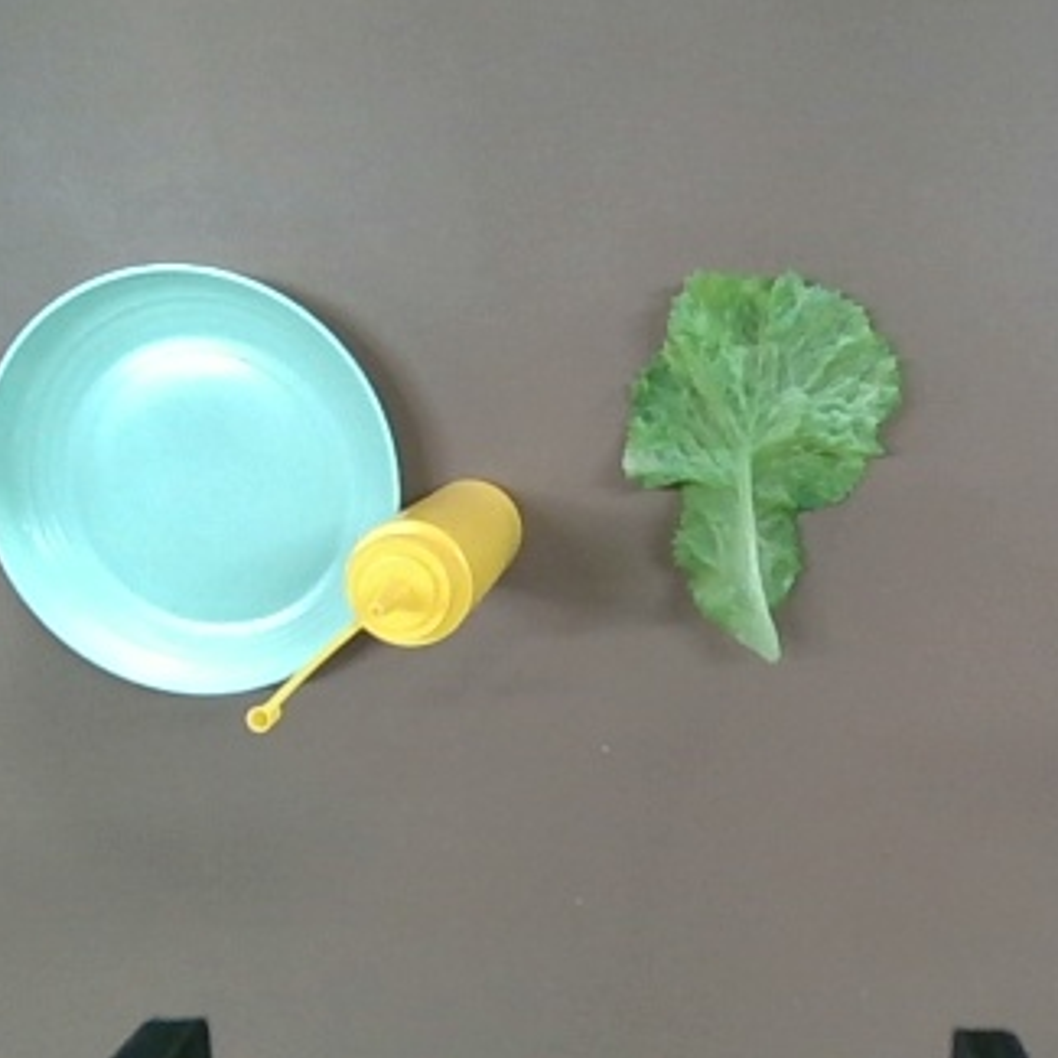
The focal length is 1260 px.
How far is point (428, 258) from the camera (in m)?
0.58
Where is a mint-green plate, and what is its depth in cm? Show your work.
Pixel: (187, 473)
Opposite edges: (93, 661), (269, 287)
Apparent size = sqrt((269 - 93)**2 + (661 - 287)**2) = 413 px
True size ~ 19.9 cm
Distance from the camera = focal length * true size / apparent size = 1260 * 19.9 / 413 = 60.7 cm
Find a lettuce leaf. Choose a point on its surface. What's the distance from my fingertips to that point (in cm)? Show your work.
Where the fingertips would meet: at (592, 1056), depth ~ 16.4 cm
Lettuce leaf: at (763, 434), depth ~ 56.8 cm
Forward = object depth - fingertip depth = 56.8 - 16.4 = 40.4 cm
Right of the fingertips ~ 5.0 cm
Down from the fingertips ~ -13.3 cm
Total distance = sqrt(forward**2 + right**2 + down**2) = sqrt(40.4**2 + 5.0**2 + (-13.3)**2) = 42.8 cm
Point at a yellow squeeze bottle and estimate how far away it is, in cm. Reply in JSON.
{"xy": [434, 571], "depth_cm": 45.5}
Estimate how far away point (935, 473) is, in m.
0.59
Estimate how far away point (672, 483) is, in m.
0.58
